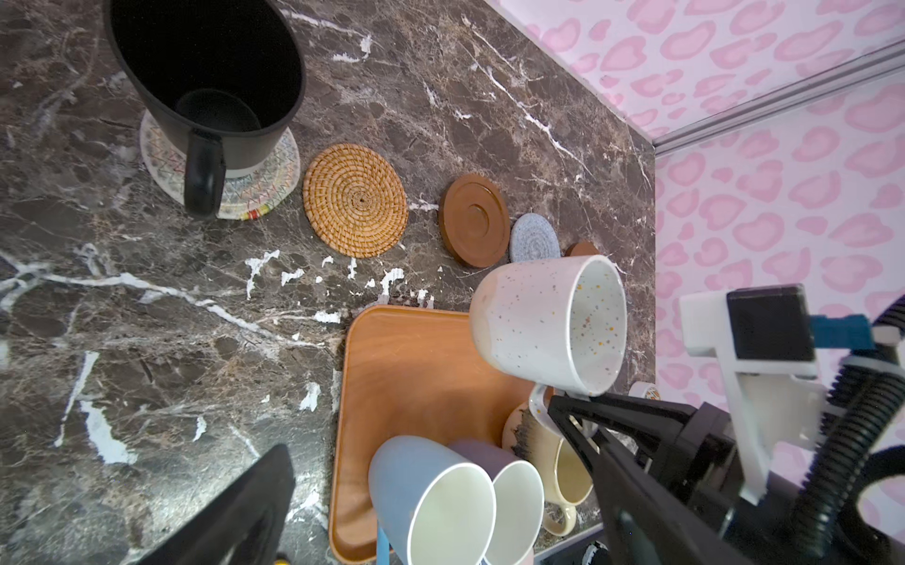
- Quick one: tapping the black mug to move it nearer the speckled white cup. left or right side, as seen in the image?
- left
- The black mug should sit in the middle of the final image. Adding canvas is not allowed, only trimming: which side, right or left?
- right
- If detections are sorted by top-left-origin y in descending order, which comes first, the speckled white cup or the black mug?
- the speckled white cup
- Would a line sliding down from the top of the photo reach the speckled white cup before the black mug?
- no
